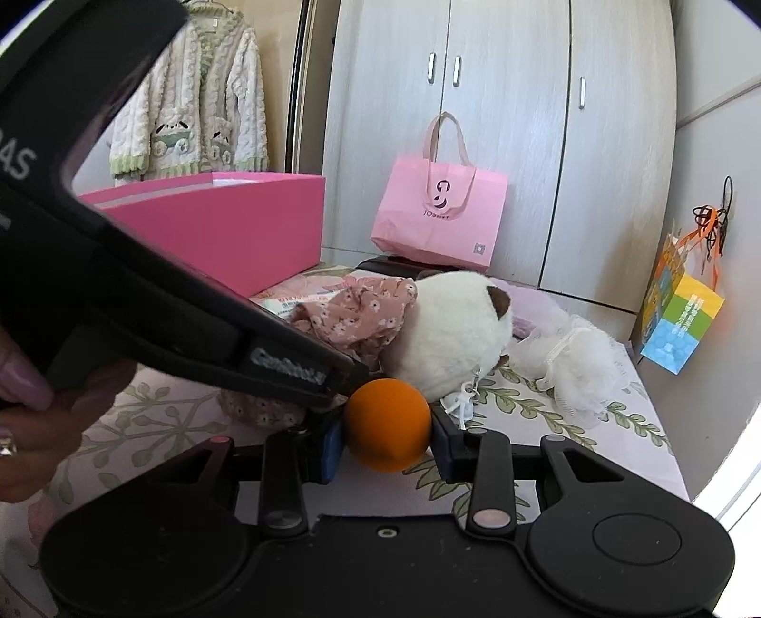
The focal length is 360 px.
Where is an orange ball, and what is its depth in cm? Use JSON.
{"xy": [386, 417], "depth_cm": 12.1}
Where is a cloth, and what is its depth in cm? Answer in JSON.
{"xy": [194, 117], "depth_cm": 80.1}
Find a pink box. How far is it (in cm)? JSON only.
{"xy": [249, 230], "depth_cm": 29.3}
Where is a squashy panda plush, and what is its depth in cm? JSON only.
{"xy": [455, 333], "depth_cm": 18.5}
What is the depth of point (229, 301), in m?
0.065
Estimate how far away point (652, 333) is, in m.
0.549
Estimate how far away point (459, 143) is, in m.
0.864
